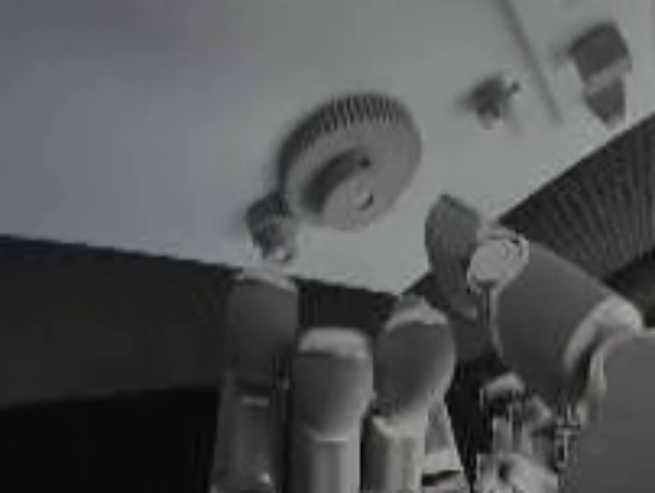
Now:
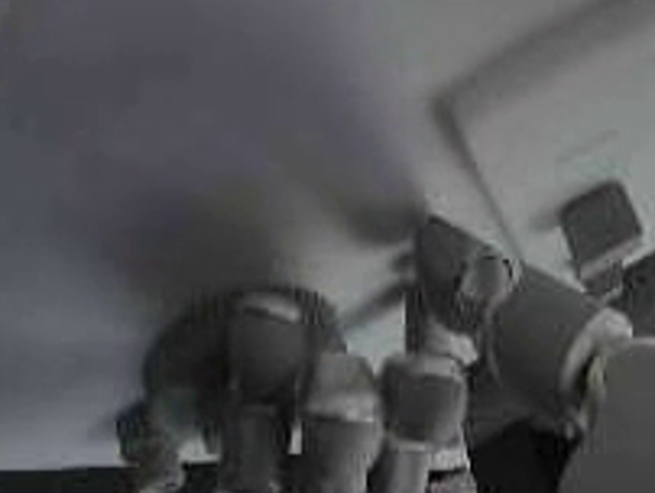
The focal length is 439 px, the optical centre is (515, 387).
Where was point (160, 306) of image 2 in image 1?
[297, 95]
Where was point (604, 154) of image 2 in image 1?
out of view
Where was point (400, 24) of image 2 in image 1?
out of view
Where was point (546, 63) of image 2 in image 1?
out of view
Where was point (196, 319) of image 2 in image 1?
[319, 108]
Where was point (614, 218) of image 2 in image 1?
[608, 46]
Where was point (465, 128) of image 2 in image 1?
out of view
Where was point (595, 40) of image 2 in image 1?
out of view
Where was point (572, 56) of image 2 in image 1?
out of view
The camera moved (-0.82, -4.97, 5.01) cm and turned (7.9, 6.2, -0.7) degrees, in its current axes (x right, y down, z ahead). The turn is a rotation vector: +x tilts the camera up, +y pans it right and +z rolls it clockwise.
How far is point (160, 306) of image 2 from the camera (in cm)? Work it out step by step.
Match in image 1: (297, 95)
Lens distortion: too large to triangulate
Estimated depth ≈ 8.0 cm
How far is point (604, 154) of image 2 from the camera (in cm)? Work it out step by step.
Match in image 1: out of view, so can't triangulate
Estimated depth ≈ 11.8 cm
